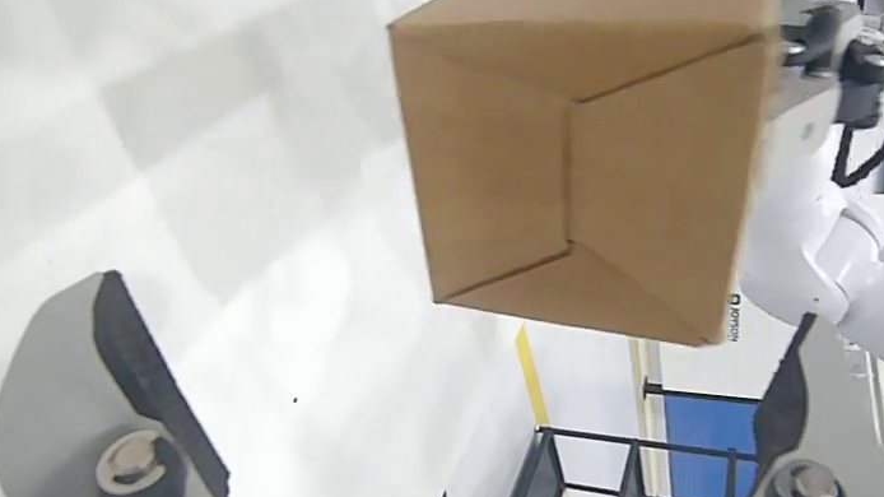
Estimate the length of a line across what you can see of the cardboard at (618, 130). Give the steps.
True span ≈ 8.0 cm
Edges: (400, 104), (756, 147)
Span in the image = √((756 − 400)² + (147 − 104)²) = 359 px
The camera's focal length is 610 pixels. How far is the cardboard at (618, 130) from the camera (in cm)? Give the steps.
Depth = focal length × true span / span in the image = 610 × 8.0 / 359 = 13.6 cm
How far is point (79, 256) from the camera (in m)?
0.190
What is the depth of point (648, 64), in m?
0.119
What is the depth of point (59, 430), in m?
0.076
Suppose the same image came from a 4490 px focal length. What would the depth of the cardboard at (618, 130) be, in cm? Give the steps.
Depth = focal length × true span / span in the image = 4490 × 8.0 / 359 = 100.1 cm
